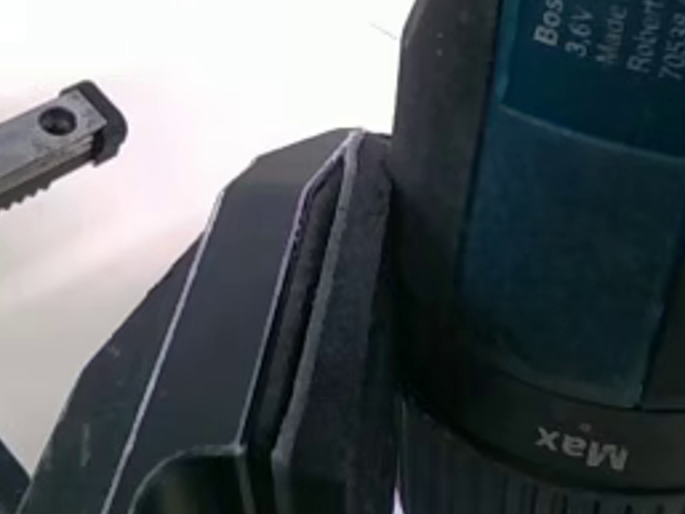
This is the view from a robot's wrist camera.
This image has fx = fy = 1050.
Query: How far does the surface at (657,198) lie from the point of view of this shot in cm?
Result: Approximately 6.5 centimetres.
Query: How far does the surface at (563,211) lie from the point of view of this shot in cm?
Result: Approximately 6.8 centimetres.
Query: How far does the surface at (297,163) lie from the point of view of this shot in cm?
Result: Approximately 8.1 centimetres.
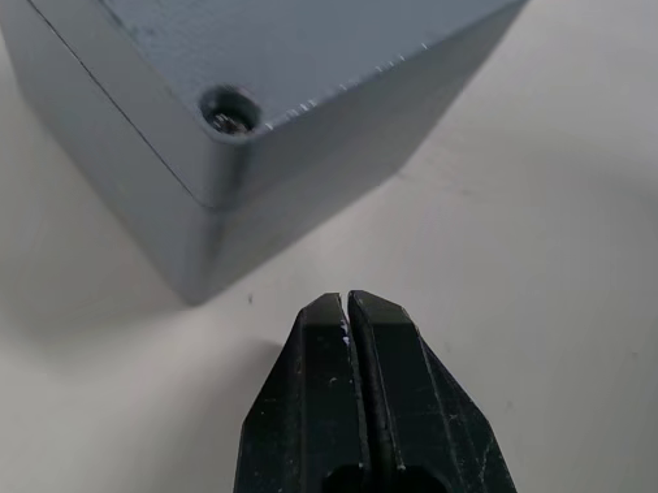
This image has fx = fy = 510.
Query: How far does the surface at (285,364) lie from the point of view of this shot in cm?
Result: Approximately 7.7 centimetres.
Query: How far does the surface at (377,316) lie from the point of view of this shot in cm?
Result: Approximately 8.2 centimetres.
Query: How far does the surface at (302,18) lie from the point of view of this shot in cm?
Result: Approximately 7.1 centimetres.
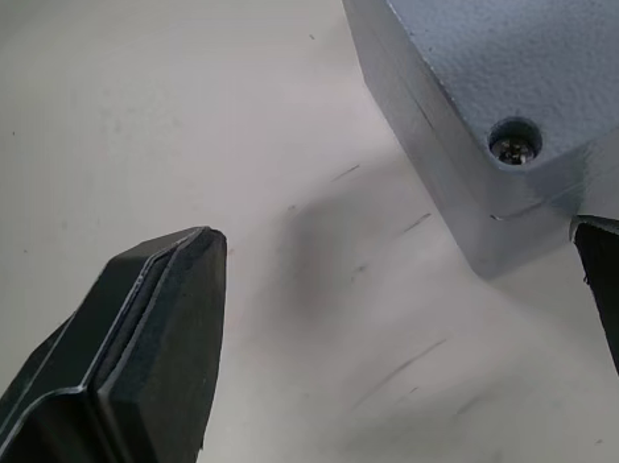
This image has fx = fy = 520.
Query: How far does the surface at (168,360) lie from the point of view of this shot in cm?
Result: Approximately 6.8 centimetres.
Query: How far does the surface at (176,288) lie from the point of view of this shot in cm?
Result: Approximately 7.4 centimetres.
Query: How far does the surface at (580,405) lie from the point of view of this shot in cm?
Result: Approximately 9.6 centimetres.
